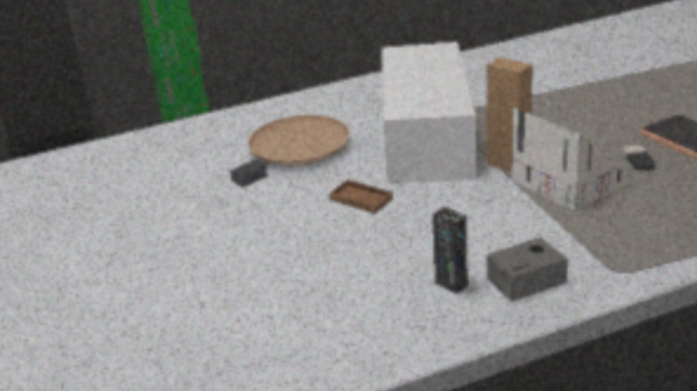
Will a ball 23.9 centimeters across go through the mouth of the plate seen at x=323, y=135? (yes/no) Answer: No.
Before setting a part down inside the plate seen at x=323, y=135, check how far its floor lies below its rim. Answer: 1.2 centimeters.
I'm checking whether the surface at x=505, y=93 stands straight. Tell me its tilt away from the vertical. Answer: 0°.
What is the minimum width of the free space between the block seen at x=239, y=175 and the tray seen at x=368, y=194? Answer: 10.5 centimeters.
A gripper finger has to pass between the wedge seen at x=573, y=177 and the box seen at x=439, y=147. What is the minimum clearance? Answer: 4.2 centimeters.
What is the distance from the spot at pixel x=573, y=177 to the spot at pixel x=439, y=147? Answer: 15.6 centimeters.
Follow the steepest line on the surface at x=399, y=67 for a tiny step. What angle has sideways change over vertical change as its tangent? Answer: 90°.
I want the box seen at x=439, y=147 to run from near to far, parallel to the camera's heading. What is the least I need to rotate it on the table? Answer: 5°.
